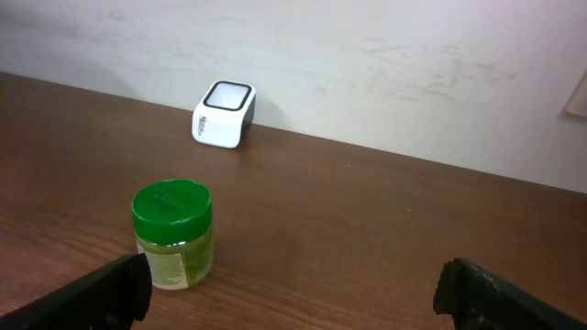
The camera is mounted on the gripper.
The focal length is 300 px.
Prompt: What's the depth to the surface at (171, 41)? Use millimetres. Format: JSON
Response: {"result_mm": 617}

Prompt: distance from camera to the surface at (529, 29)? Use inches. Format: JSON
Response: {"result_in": 18.2}

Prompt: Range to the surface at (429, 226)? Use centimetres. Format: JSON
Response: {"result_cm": 41.3}

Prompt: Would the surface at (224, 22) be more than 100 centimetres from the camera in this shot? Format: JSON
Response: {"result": false}

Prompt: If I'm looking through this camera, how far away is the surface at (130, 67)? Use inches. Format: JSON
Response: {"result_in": 26.2}

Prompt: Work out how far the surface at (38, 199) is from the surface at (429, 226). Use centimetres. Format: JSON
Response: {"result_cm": 50.9}

